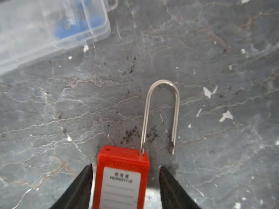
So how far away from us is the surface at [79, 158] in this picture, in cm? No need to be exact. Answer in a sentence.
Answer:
From the lens, the surface at [79, 158] is about 10 centimeters away.
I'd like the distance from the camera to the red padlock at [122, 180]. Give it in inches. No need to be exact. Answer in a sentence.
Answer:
In camera coordinates, the red padlock at [122, 180] has a depth of 3 inches.
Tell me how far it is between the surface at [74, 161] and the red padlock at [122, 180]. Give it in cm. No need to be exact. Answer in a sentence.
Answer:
Between the surface at [74, 161] and the red padlock at [122, 180], the distance is 5 centimeters.
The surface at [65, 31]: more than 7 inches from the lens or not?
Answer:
Nope
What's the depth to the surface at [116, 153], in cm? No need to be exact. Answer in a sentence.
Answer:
The distance between the lens and the surface at [116, 153] is 9 centimeters.
